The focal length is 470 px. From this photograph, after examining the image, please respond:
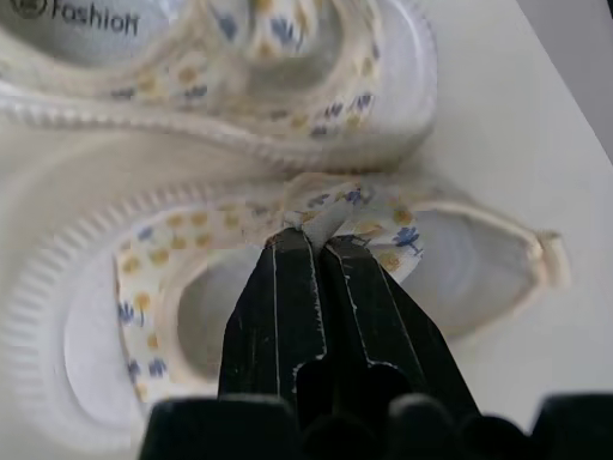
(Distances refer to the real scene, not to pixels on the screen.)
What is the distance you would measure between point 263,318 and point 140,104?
109mm

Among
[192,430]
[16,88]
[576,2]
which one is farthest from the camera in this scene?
[576,2]

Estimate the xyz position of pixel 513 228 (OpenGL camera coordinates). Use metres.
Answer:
(0.086, 0.001, -0.201)

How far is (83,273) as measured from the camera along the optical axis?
0.489ft

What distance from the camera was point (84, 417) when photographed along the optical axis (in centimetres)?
15.3

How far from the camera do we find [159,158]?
0.523 ft

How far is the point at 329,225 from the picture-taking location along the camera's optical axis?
0.359 ft

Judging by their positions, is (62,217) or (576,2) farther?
(576,2)

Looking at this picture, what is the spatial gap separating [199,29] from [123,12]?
36mm

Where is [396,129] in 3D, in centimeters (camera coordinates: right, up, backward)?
(3.5, 3.9, -18.4)

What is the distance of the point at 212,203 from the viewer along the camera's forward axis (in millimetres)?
152

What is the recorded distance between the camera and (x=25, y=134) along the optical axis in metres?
0.15

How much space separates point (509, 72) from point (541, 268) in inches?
4.01

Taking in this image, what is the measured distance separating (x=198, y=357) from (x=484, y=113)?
178 millimetres

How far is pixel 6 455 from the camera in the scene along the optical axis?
149 mm

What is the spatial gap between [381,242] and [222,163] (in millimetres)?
73

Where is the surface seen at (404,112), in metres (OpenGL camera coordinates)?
(0.037, 0.045, -0.182)

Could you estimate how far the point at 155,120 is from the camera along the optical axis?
15.3 centimetres

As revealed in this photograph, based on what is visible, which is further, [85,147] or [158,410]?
[85,147]

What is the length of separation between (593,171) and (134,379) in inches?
10.34

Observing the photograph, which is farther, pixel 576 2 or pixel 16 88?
pixel 576 2

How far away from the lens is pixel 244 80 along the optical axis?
0.506 ft

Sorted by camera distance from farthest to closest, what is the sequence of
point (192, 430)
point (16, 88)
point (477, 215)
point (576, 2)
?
point (576, 2) → point (477, 215) → point (16, 88) → point (192, 430)
